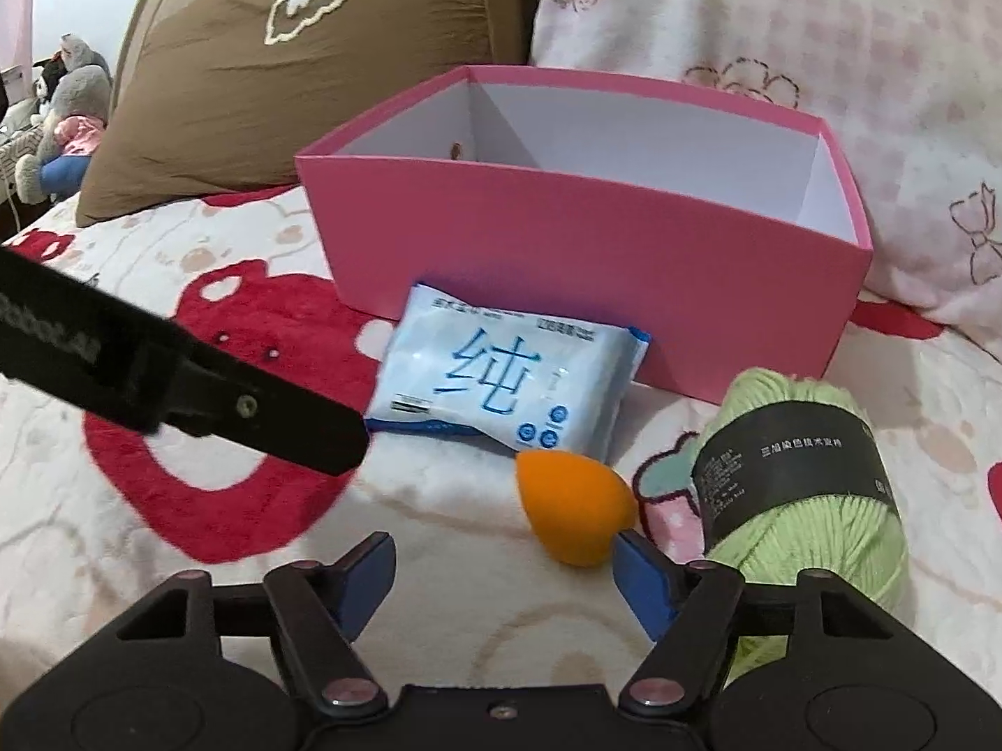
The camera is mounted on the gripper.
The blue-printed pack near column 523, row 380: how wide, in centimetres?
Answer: 6.0 centimetres
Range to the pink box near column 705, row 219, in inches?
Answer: 7.1 inches
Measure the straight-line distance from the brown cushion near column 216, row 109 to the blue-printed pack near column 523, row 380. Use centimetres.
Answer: 49.8 centimetres
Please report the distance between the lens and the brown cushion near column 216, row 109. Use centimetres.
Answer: 42.9 centimetres
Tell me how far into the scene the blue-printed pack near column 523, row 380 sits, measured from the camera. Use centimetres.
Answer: 23.2 centimetres
